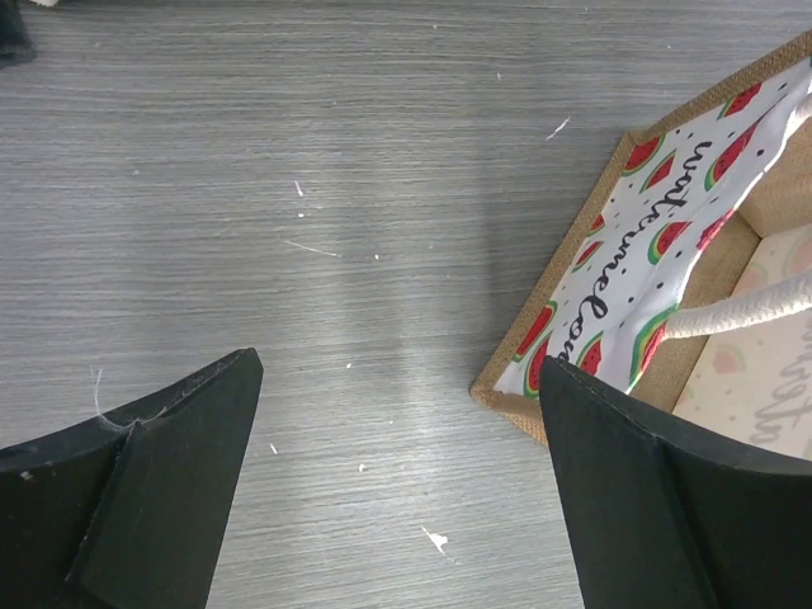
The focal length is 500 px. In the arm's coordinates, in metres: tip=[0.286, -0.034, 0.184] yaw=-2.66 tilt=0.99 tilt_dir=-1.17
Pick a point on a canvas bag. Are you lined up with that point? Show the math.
Canvas bag: at (692, 189)
Spot straight below the gripper: (366, 358)
Offset right in the image ~ 0.154 m
Offset up in the image ~ 0.085 m
Image right, in the arm's axes = (cos(yaw), sin(yaw)) = (cos(-2.66), sin(-2.66)) = (-0.886, -0.463)
Image up, in the arm's axes = (-sin(yaw), cos(yaw)) = (0.463, -0.886)
Move = offset right * image right + offset up * image up = 0.154 * (-0.886, -0.463) + 0.085 * (0.463, -0.886) = (-0.097, -0.147) m
New position = tip + move = (0.286, -0.034) + (-0.097, -0.147) = (0.189, -0.181) m
Length of the move = sqrt((-0.097)**2 + (-0.147)**2) = 0.176 m
Lined up (within 0.02 m)? 0.176 >= 0.02, so no
